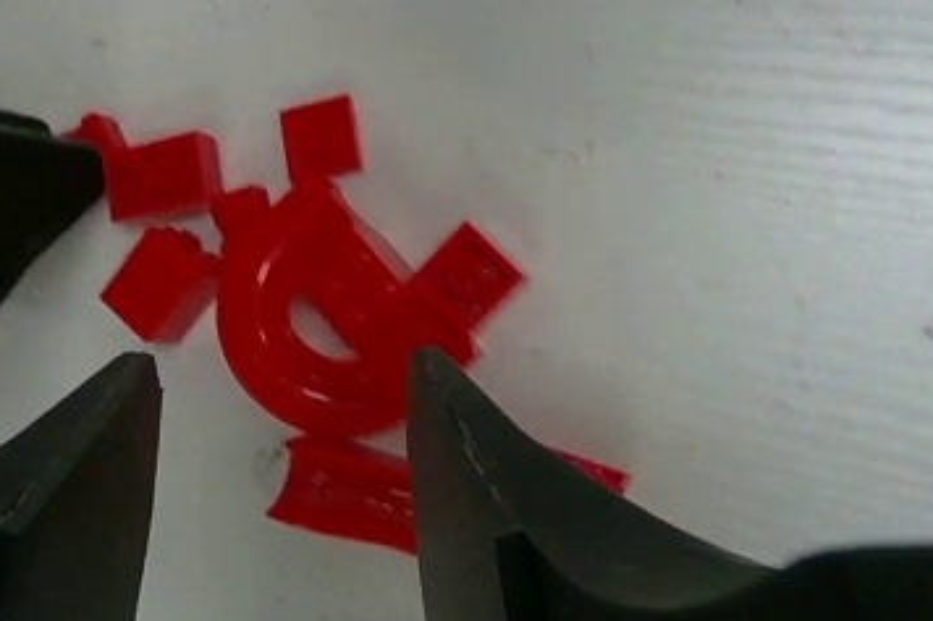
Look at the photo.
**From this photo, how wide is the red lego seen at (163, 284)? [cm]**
About 1.9 centimetres, judging by the image.

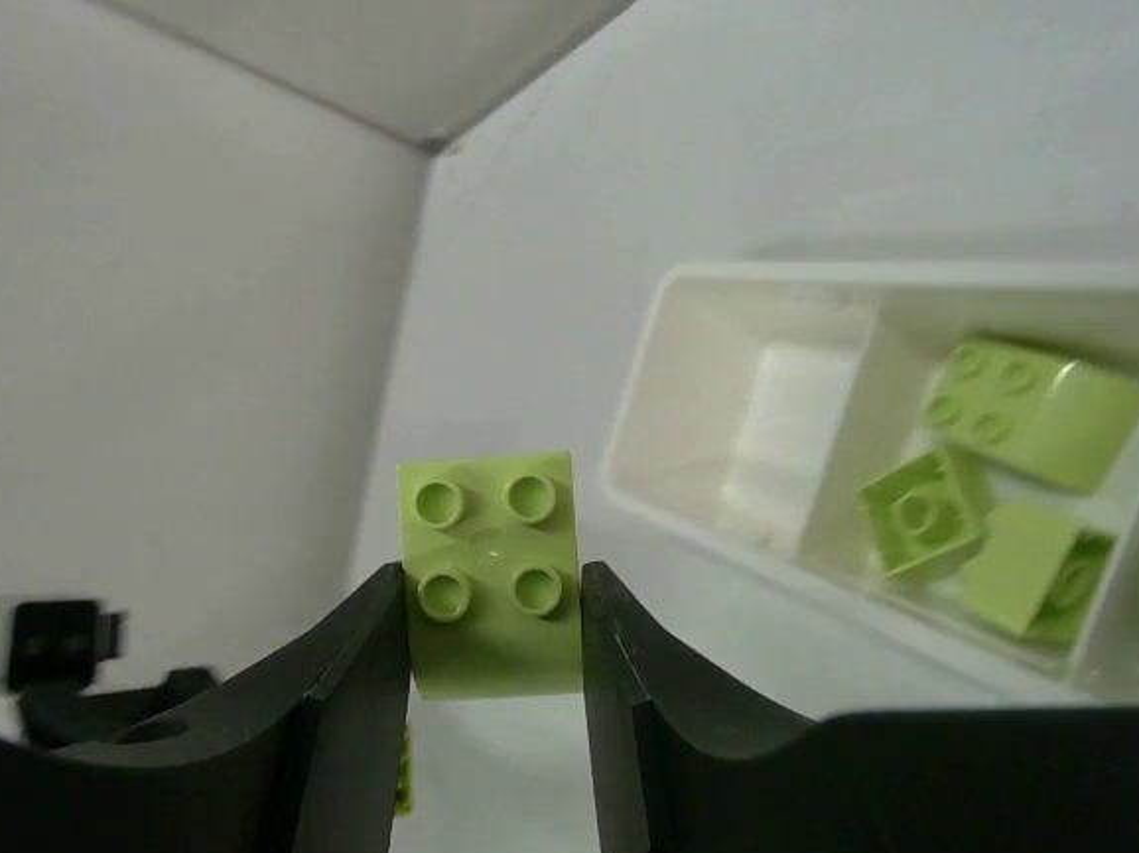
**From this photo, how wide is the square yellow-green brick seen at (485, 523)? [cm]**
About 3.0 centimetres, judging by the image.

